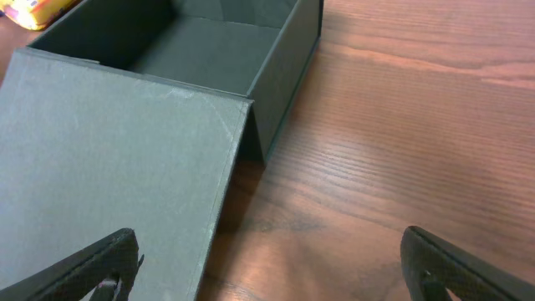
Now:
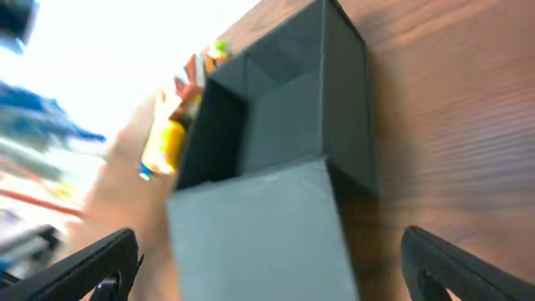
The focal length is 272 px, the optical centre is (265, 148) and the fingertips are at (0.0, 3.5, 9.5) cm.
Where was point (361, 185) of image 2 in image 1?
[261, 149]
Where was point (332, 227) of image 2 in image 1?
[222, 171]
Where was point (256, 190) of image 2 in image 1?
[156, 96]
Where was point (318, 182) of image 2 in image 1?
[232, 122]
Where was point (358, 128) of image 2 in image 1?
[281, 99]
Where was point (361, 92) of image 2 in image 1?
[297, 71]
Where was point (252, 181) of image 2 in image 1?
[156, 85]
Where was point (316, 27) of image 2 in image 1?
out of view
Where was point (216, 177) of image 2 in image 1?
[107, 63]
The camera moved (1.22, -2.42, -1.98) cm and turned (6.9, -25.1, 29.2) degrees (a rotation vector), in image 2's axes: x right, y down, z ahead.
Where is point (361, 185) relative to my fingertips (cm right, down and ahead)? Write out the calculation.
In image 1: (261, 149)
Lens distortion: small
Corrected for the turn = (261, 149) rotated by (-6.9, 25.1, -29.2) degrees = (393, 152)
Disparity in y = 152 - 185 = -33 px
Pixels from centre = 152 - 148 = 4 px
Depth = (focal length * move down - pixels from centre * move ahead) / disparity = (272 * (-2.42) - 4 * (-1.98)) / (-33) = (-658.24 - (-7.92)) / (-33) = -650.32 / (-33) = 19.7 cm
Right of the camera = (x - centre x) * depth / focal length = (361 - 265) * 19.7 / 272 = 7.0 cm
Down from the camera = (y - centre y) * depth / focal length = (185 - 148) * 19.7 / 272 = 2.7 cm
Offset = (right, down, depth) - fingertips = (7.0, 2.7, 19.7) - (0.0, 3.5, 9.5) = (7.0, -0.8, 10.2) cm
Would the fingertips close on that exact spot? no
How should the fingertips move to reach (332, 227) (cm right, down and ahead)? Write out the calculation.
In image 1: (222, 171)
Lens distortion: small
Corrected for the turn = (222, 171) rotated by (-6.9, 25.1, -29.2) degrees = (366, 193)
Disparity in x = 366 - 332 = 34 px
Pixels from centre = 366 - 265 = 101 px
Depth = (focal length * move right - pixels from centre * move ahead) / disparity = (272 * 1.22 - 101 * (-1.98)) / 34 = (331.84 - (-199.98)) / 34 = 531.82 / 34 = 15.6 cm
Right of the camera = (x - centre x) * depth / focal length = (332 - 265) * 15.6 / 272 = 3.8 cm
Down from the camera = (y - centre y) * depth / focal length = (227 - 148) * 15.6 / 272 = 4.5 cm
Offset = (right, down, depth) - fingertips = (3.8, 4.5, 15.6) - (0.0, 3.5, 9.5) = (3.8, 1.0, 6.1) cm
Would the fingertips close on that exact spot? no
